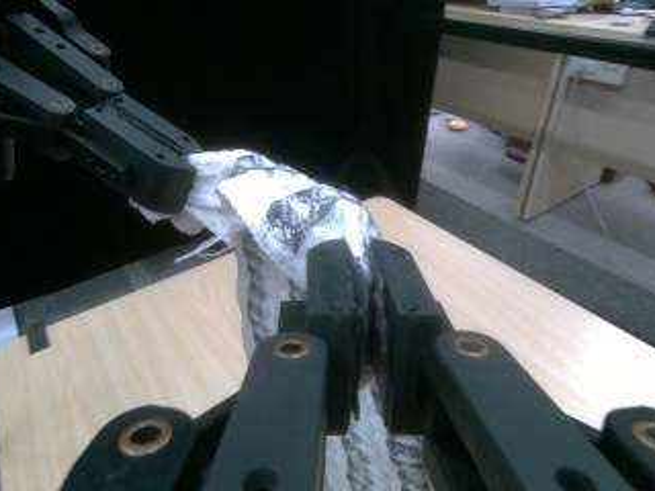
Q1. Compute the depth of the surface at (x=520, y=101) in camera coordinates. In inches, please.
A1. I'd estimate 67.2 inches.

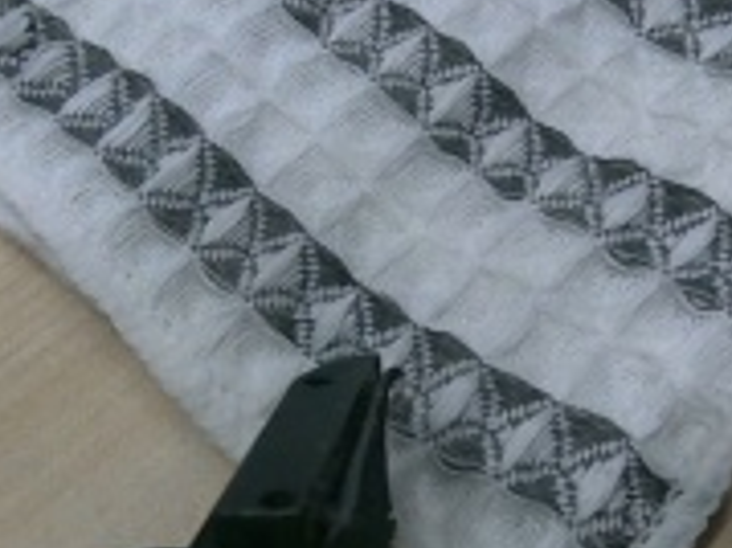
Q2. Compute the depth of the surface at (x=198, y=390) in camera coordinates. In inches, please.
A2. I'd estimate 4.5 inches.

